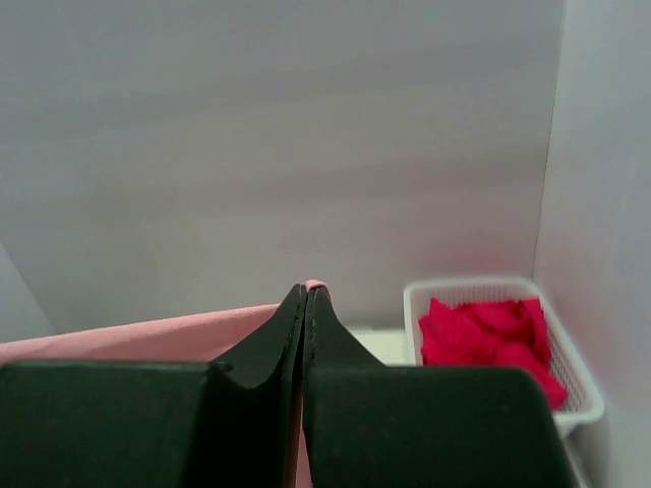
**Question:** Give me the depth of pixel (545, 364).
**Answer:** 674 millimetres

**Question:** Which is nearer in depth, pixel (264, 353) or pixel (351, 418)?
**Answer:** Pixel (351, 418)

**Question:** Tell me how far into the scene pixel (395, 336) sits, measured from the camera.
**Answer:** 880 millimetres

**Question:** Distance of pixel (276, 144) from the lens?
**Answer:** 745 millimetres

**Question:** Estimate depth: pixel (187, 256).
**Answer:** 897 millimetres

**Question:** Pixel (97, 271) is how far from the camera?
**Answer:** 950 millimetres

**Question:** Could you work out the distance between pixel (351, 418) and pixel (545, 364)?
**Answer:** 765 millimetres

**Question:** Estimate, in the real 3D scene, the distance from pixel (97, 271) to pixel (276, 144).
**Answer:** 559 millimetres

